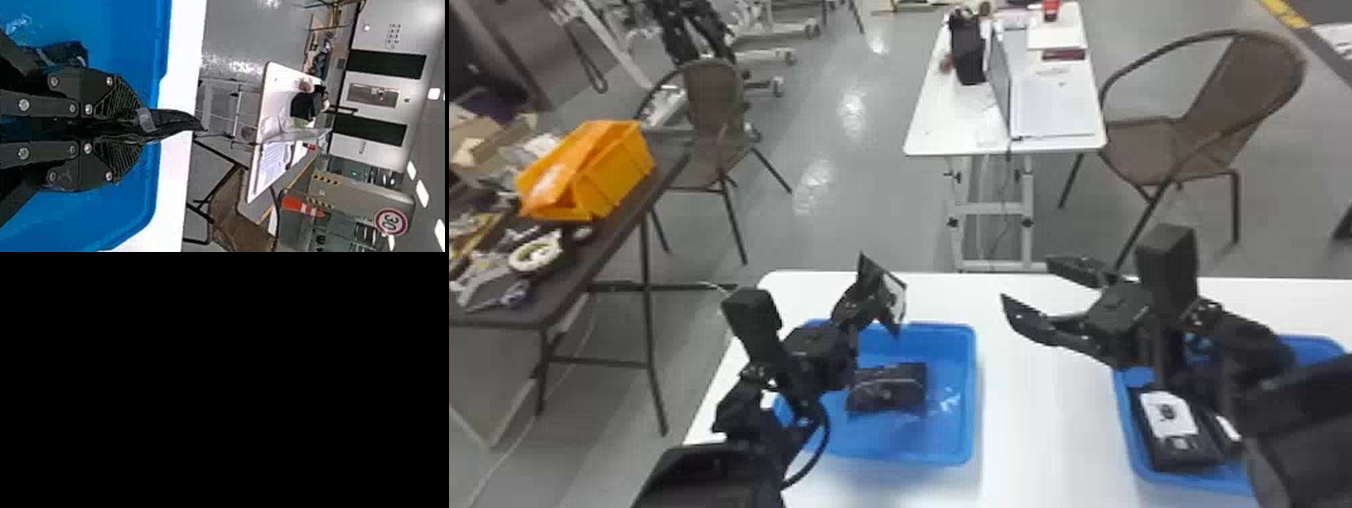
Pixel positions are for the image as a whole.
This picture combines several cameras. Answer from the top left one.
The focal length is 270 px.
How far from the camera would you say the point at (x=129, y=46) is, in cm? No need to be exact. Don't use digits. Thirty-four centimetres.
How far from the camera would you say the point at (x=376, y=56) is, in cm? No need to be exact. Don't use digits. Seven hundred seventy-one centimetres.
How far from the camera would you say the point at (x=162, y=217) is, in cm? No need to be exact. Don't use digits. Fifty-four centimetres.
How far from the camera would you say the point at (x=209, y=217) is, in cm? No need to be exact. Don't use digits. One hundred forty-seven centimetres.
How far from the camera would you say the point at (x=345, y=230) is, in cm? No need to be exact. Don't use digits. Eight hundred forty-four centimetres.
How far from the camera would you say the point at (x=329, y=240) is, in cm? No need to be exact. Don't use digits. Eight hundred sixty centimetres.
